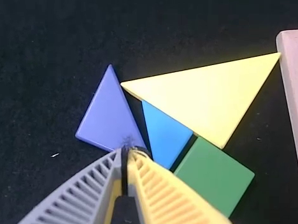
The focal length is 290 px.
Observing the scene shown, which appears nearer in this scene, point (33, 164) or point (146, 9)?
point (33, 164)

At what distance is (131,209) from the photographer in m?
0.155

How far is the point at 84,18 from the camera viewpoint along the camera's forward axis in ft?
0.643

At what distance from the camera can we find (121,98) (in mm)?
165

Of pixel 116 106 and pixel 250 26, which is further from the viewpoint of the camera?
pixel 250 26

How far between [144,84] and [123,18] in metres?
0.056

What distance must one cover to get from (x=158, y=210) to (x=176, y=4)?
0.149m

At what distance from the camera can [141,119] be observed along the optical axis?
0.165 metres

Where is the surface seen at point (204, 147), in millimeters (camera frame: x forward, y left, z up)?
(156, -29, -19)

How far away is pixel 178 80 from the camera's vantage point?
16.8 centimetres

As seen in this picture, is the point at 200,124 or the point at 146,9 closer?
the point at 200,124

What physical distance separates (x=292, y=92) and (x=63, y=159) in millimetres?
135

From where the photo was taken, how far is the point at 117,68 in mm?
185

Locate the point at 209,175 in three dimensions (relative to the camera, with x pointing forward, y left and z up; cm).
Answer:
(15.2, -3.2, -3.3)

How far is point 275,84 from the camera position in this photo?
17.3 cm

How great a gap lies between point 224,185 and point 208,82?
0.057m

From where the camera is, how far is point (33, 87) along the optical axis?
182mm
